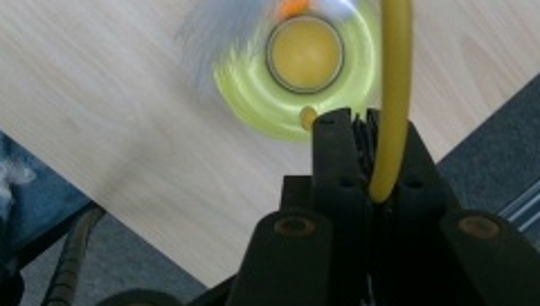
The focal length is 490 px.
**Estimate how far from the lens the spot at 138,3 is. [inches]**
Roughly 12 inches from the viewpoint.

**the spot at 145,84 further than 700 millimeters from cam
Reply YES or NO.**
NO

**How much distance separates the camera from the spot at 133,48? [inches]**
Roughly 12 inches from the viewpoint.

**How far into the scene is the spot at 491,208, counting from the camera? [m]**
It's 1.10 meters away.

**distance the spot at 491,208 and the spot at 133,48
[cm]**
About 101 centimeters, straight-line.

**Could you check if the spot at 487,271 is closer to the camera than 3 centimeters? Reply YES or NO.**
NO

